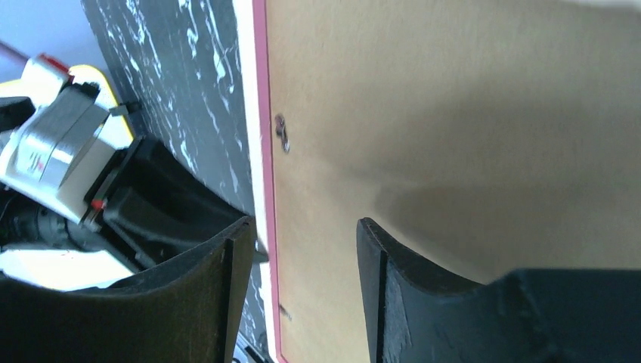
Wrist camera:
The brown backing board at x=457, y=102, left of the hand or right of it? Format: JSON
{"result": "right"}

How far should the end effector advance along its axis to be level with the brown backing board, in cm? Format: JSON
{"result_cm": 1.5}

